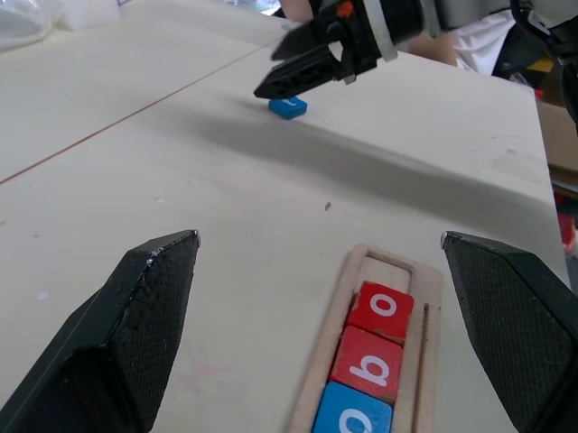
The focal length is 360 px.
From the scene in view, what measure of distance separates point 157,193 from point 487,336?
21.5 centimetres

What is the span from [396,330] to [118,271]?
15.1 cm

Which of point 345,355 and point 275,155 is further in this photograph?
point 275,155

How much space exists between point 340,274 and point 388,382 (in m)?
0.071

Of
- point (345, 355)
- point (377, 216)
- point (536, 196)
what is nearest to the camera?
point (345, 355)

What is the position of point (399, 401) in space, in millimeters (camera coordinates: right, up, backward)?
(52, -85, -164)

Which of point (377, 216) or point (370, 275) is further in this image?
point (377, 216)

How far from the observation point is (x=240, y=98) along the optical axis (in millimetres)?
363

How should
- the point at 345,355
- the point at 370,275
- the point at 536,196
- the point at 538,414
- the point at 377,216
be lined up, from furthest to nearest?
the point at 536,196 > the point at 377,216 > the point at 370,275 > the point at 345,355 > the point at 538,414

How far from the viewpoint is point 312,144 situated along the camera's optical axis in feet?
1.061

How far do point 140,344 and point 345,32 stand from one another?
0.245 metres

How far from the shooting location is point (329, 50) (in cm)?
24.9

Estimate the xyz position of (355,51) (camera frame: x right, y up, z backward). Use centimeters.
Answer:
(4.7, 12.0, -24.9)

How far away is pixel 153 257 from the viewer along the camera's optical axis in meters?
0.072

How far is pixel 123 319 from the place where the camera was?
6.0 cm

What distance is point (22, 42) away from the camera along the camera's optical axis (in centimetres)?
37.0

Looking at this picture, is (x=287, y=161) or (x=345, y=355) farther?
(x=287, y=161)

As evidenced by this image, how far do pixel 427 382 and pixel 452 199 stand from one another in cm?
17.2

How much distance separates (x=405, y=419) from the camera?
15.9 cm

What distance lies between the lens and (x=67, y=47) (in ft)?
1.286

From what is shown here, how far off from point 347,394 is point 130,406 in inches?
4.66

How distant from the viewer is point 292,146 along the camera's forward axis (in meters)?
0.315

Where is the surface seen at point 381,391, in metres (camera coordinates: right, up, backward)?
(0.042, -0.078, -0.160)
